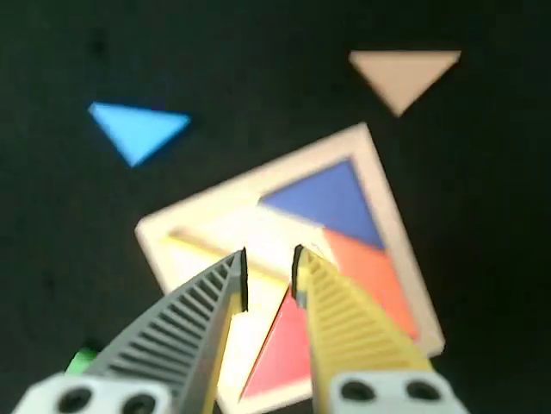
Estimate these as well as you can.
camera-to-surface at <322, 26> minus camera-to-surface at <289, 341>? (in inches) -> -1.3 inches
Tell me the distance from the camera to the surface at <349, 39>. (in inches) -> 6.8 inches
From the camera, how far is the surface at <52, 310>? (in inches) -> 8.4 inches
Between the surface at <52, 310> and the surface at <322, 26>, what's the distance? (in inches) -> 7.8 inches
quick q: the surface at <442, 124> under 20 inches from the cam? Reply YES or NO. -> YES
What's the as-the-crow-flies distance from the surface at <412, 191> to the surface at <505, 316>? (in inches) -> 3.2 inches
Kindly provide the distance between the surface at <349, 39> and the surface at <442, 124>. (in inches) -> 2.2 inches
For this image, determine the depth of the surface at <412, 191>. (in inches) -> 7.3 inches
